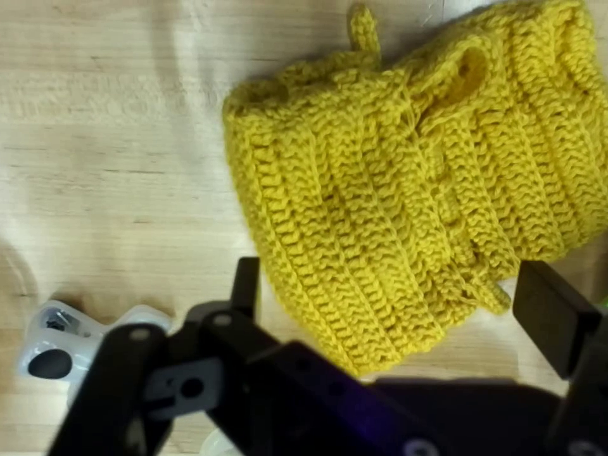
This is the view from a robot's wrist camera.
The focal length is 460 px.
> Estimate the distance from the camera to the yellow cloth located at <394, 190>.
Depth: 23.1 cm.
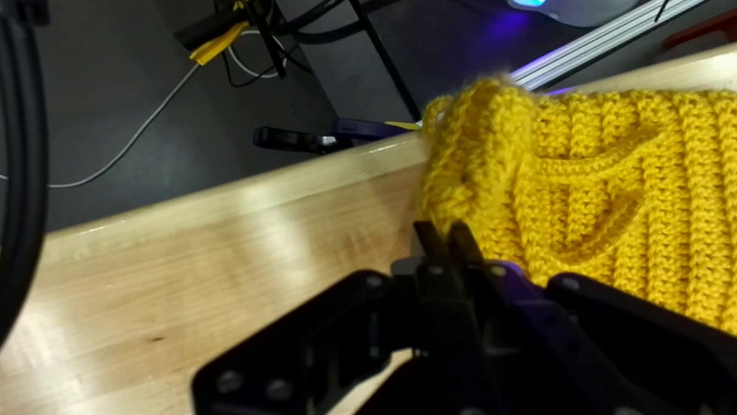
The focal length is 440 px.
> Estimate the distance from the camera to point <94, 120>.
Depth: 110.2 cm.
